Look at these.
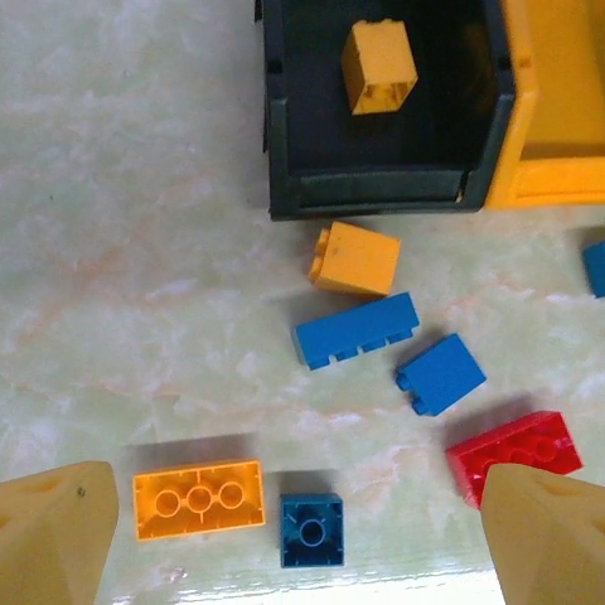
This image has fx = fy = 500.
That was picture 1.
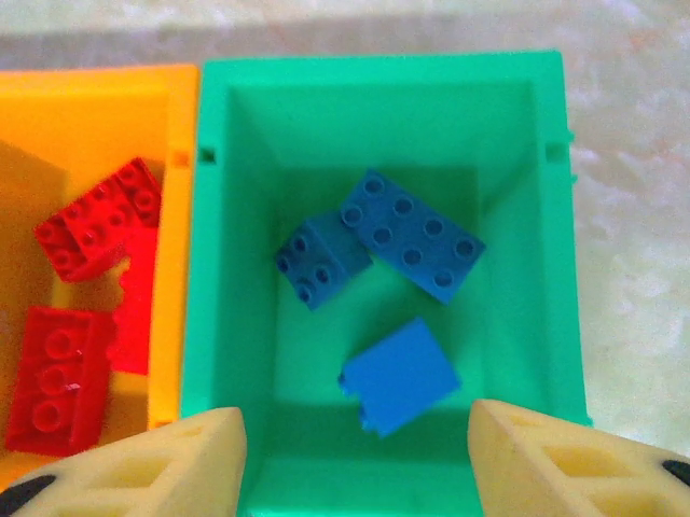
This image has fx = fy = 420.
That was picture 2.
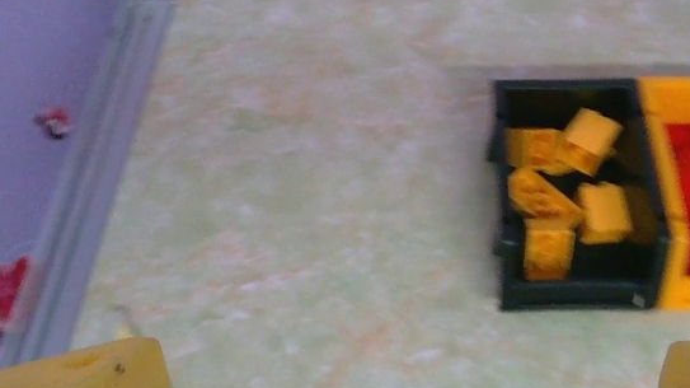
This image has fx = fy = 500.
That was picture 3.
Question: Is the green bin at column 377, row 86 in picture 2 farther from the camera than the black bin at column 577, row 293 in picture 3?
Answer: no

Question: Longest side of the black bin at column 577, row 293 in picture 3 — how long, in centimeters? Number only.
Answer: 18.0

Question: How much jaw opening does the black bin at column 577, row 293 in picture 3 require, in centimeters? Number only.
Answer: 11.8

